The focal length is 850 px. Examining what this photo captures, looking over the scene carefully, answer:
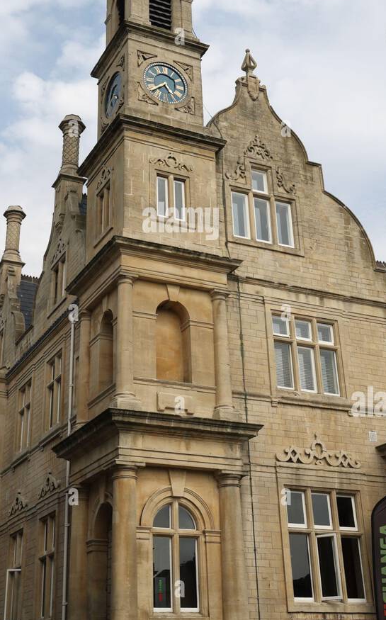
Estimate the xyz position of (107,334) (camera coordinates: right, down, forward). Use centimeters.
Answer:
(-225, 63, 2242)

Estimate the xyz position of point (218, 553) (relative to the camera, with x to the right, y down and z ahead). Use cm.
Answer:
(57, 546, 1960)

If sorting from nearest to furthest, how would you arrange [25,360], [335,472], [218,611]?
[218,611] < [335,472] < [25,360]

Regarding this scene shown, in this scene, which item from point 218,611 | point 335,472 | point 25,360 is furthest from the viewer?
point 25,360

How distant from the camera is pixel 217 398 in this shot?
20.9m

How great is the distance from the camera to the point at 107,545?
20855 mm

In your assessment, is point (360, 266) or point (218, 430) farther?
point (360, 266)

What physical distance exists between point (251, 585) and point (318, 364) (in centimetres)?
636

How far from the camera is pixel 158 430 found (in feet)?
63.6

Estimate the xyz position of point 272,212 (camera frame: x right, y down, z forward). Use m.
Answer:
(2.32, -2.84, 24.78)

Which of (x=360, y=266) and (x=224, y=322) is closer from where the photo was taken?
(x=224, y=322)

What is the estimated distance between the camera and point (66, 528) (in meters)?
22.6

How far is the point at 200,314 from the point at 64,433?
18.9ft

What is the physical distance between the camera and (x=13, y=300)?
33572 millimetres

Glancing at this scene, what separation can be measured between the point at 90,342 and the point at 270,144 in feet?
27.0

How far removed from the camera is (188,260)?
21.6 meters

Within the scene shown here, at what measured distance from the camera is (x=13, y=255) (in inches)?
1400

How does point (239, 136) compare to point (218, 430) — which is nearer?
point (218, 430)

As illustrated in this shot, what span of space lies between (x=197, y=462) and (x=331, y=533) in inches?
178

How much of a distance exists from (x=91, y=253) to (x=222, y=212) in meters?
3.90

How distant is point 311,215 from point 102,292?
23.8 ft

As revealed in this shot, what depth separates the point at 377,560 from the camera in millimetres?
21244

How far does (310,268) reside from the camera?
24605mm
